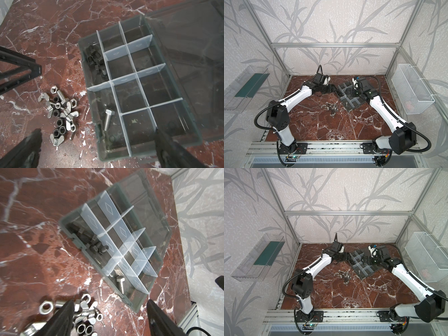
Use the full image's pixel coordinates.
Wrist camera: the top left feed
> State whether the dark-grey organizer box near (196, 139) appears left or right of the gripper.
Right.
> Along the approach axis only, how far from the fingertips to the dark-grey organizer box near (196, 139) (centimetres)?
6.9cm.
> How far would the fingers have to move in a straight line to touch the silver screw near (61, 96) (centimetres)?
27.3cm.
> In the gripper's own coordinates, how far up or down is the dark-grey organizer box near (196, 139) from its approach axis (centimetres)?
Down by 11.6cm.
